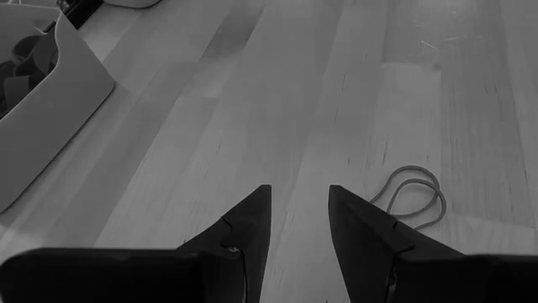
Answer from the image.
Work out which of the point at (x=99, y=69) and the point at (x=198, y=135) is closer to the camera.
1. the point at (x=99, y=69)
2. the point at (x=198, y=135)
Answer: 2. the point at (x=198, y=135)
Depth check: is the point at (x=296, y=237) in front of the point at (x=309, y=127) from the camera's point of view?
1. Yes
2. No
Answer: 1. Yes
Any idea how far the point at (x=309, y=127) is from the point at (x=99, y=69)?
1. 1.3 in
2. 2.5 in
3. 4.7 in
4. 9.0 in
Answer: 4. 9.0 in
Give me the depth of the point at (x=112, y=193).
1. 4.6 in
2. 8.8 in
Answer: 2. 8.8 in
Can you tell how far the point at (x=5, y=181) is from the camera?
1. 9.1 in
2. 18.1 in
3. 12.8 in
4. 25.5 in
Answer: 1. 9.1 in
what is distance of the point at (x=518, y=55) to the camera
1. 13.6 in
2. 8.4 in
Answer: 2. 8.4 in
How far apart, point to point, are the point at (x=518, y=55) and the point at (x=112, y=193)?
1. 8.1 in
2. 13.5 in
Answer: 2. 13.5 in
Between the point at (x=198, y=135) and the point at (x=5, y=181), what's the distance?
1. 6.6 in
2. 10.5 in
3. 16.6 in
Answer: 1. 6.6 in
